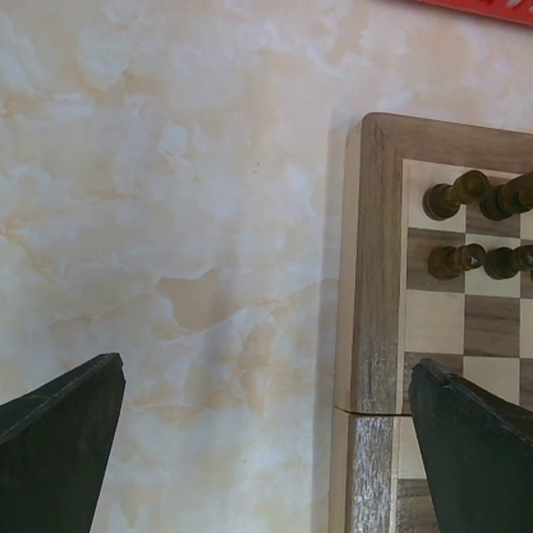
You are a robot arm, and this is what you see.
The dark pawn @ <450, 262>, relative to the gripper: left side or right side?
That's right.
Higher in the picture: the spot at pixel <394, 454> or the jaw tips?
The jaw tips are higher in the picture.
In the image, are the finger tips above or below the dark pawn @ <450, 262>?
In the image, the finger tips are below the dark pawn @ <450, 262>.
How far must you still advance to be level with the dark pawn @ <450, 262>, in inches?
3.1 inches more.
